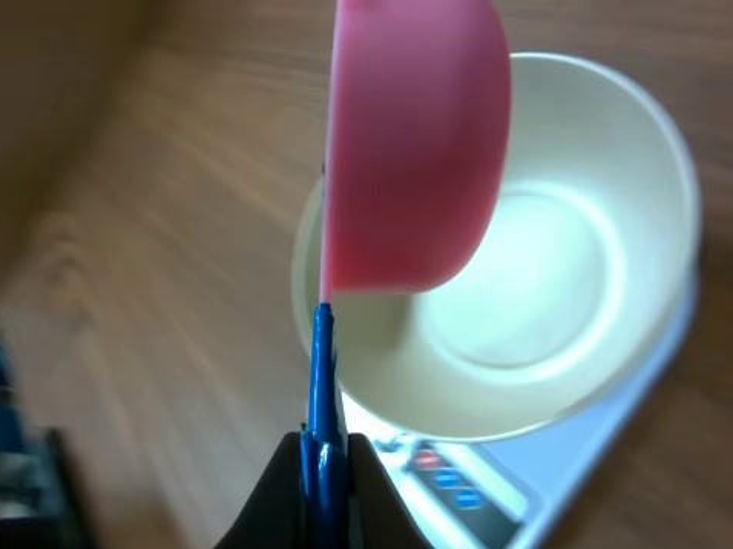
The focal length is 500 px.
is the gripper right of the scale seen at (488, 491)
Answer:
no
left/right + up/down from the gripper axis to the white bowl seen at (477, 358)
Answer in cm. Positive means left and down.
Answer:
[-7.5, 7.1]
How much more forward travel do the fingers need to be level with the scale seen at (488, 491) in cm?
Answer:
10.8
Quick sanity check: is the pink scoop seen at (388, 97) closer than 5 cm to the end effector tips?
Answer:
no
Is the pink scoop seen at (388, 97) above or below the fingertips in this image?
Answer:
above
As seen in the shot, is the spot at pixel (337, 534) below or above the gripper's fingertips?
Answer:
below
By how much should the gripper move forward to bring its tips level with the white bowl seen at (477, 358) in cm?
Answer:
13.9
